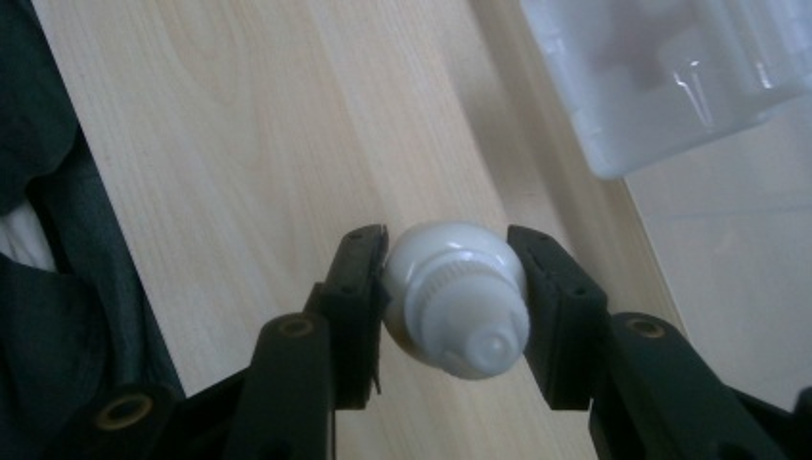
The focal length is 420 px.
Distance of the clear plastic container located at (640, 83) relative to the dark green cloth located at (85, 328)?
Approximately 0.300 m.
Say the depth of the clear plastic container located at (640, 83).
Approximately 0.123 m.
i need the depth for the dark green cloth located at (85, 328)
Approximately 0.240 m.
